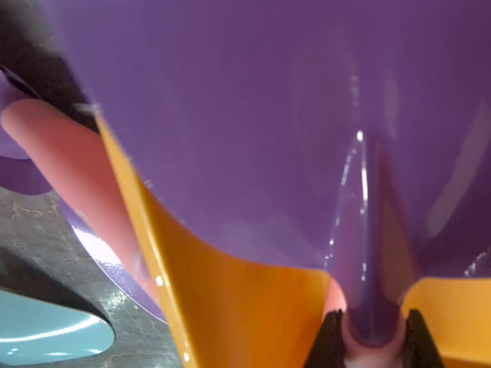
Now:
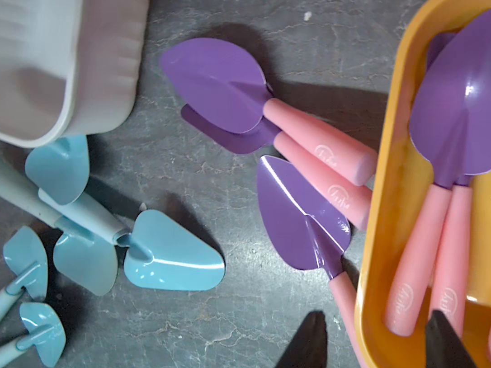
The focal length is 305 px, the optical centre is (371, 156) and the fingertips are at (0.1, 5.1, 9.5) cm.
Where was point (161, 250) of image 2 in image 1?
[4, 330]
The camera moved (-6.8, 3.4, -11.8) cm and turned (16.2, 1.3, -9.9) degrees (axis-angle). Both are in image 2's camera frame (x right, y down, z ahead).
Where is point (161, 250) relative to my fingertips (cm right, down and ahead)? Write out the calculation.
Same point in image 1: (4, 330)
Lens distortion: small
Corrected for the turn = (4, 330) rotated by (-16.2, -1.3, 9.9) degrees = (-133, 387)
Disparity in x = -133 - 161 = -294 px
Pixels from centre = -133 - 371 = -504 px
Depth = (focal length · move right - pixels from centre · move ahead) / disparity = (305 · (-6.8) - (-504) · (-11.8)) / (-294) = (-2074 - 5947.2) / (-294) = -8021.2 / (-294) = 27.3 cm
Right of the camera ≈ -18.9 cm
Down from the camera ≈ 7.8 cm
From the fingertips = (right, down, depth) - fingertips = (-18.9, 7.8, 27.3) - (0.1, 5.1, 9.5) = (-19.0, 2.7, 17.8) cm
Between the fingers? no
